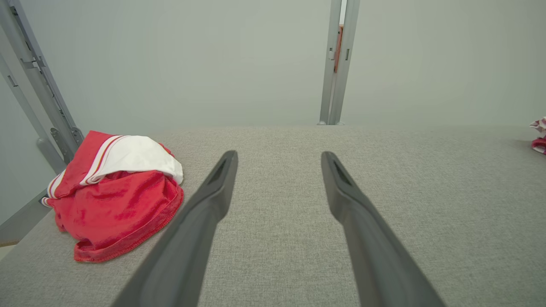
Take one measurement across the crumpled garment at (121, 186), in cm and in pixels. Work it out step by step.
Real span ≈ 16.1 cm
Opposite edges: (74, 248), (156, 142)
Span in pixels = √((156 - 74)² + (248 - 142)²) = 134 px
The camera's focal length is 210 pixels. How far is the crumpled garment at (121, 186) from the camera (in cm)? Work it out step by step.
Depth = focal length × real span / span in pixels = 210 × 16.1 / 134 = 25.2 cm
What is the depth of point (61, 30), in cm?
64.3
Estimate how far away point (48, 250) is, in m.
0.228
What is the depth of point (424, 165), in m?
0.336
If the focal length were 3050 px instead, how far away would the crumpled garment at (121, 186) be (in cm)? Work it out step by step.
Depth = focal length × real span / span in pixels = 3050 × 16.1 / 134 = 366.5 cm
